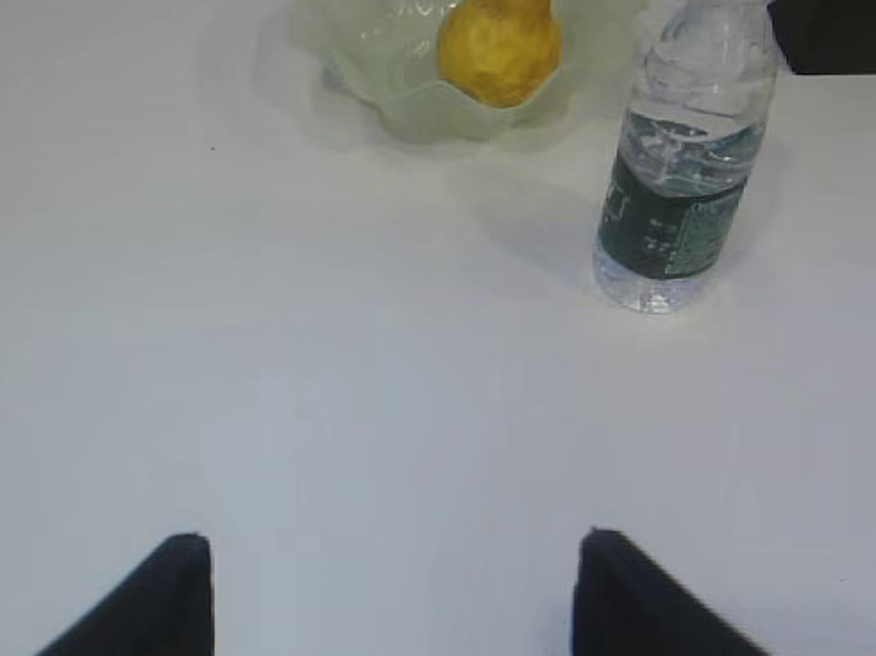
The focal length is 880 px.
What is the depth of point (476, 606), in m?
0.344
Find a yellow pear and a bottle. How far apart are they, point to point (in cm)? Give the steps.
Yellow pear: at (501, 40), depth ≈ 49.1 cm
Bottle: at (690, 142), depth ≈ 35.6 cm
Offset in the image plane ≈ 10.7 cm
Depth offset = 49.1 − 35.6 = 13.5 cm
Total distance = √(offset in the image plane² + depth offset²) = √(10.7² + 13.5²) = 17.2 cm
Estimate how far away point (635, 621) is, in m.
0.093
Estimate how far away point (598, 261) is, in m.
0.439
